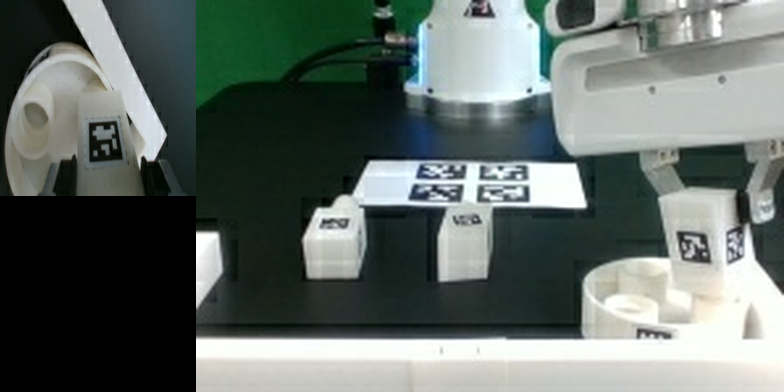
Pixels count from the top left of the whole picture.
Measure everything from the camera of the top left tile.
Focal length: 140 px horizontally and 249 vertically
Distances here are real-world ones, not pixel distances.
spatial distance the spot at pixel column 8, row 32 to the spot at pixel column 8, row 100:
3.6 centimetres
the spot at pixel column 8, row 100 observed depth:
13.1 centimetres
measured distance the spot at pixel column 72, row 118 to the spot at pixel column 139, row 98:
6.9 centimetres
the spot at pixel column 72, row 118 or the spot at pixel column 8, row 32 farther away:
the spot at pixel column 72, row 118
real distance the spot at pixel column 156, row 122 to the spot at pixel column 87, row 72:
7.7 centimetres
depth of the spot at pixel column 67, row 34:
13.2 centimetres
